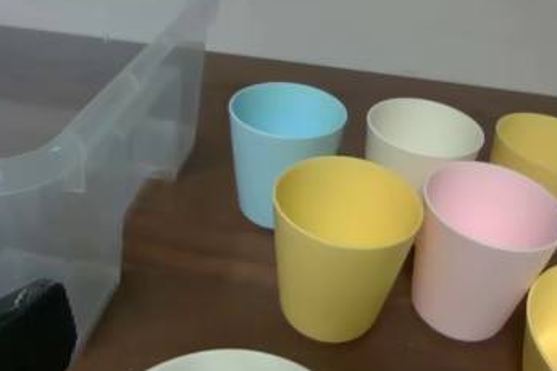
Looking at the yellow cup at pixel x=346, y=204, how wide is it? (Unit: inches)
2.5 in

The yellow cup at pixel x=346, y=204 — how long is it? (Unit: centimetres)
9.7 cm

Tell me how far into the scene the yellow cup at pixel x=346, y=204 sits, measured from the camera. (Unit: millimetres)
297 mm

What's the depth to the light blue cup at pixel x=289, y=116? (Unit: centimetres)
36.7 cm

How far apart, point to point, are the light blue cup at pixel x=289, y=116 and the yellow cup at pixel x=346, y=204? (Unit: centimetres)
9.5 cm

